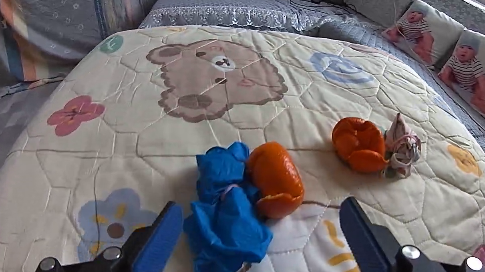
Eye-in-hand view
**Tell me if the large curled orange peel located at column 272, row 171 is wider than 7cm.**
No

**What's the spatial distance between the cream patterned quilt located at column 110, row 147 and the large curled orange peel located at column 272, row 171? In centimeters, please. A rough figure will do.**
16cm

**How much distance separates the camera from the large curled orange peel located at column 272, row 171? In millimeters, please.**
189mm

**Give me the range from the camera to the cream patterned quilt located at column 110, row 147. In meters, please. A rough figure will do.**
0.22m

